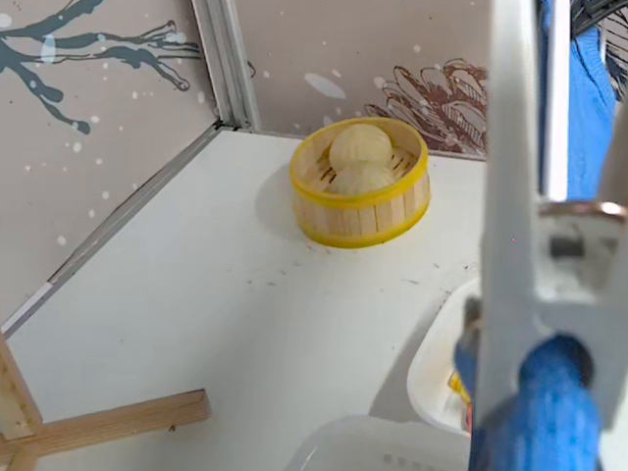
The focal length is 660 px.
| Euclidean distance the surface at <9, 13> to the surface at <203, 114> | 32.8 centimetres |
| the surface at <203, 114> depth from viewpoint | 109.1 centimetres |
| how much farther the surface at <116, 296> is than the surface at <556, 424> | 74.3 centimetres |
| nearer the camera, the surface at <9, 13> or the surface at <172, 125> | the surface at <9, 13> |
